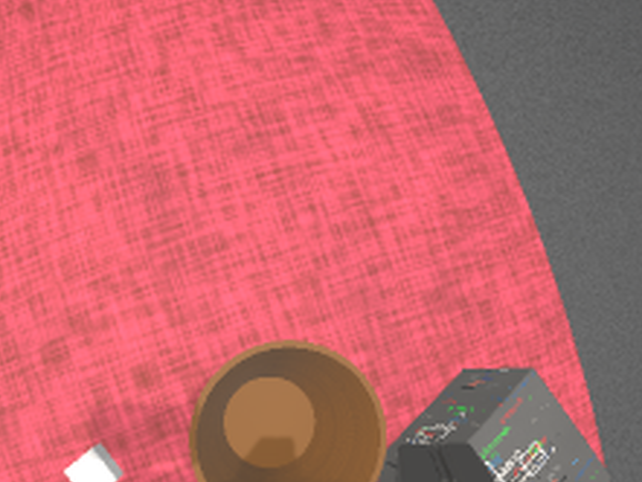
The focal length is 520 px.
Find the depth of pixel (117, 62). Tell me briefly. 0.332 m or so.
Camera-to-cube @ (94, 471) range? Answer in a sentence. It's 0.245 m away.
Looking at this photo, what's the depth of the cup @ (289, 439)? Answer in a sentence. That's 0.288 m.
At what distance from the camera does pixel (315, 117) appear? Tell me briefly. 0.348 m.
Which is nearer to the camera, would you say: the box @ (515, 457) or pixel (146, 361)? Answer in a sentence. The box @ (515, 457) is nearer.
Where along the depth axis is pixel (100, 346), counting from the camera? Tell me briefly. 0.284 m.
What is the distance between the camera and pixel (222, 82)? Tell me briefly. About 0.342 m.
What's the range from the camera to pixel (373, 254)? Tell me briefly. Depth: 0.331 m.
